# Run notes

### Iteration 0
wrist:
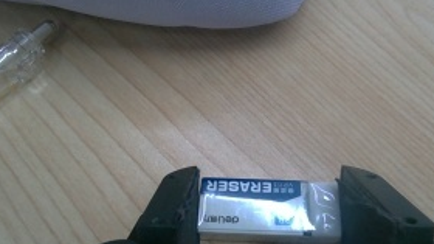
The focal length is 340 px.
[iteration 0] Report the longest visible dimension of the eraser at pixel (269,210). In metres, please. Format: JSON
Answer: {"estimate_m": 0.036}

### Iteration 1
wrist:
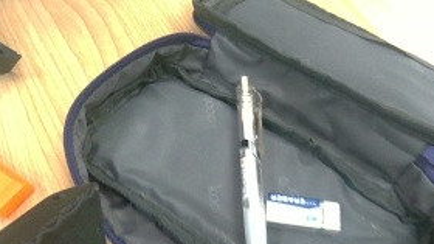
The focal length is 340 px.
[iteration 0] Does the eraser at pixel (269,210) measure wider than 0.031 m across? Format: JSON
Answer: {"estimate": false}
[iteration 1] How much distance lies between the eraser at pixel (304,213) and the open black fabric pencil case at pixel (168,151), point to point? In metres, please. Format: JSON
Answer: {"estimate_m": 0.090}
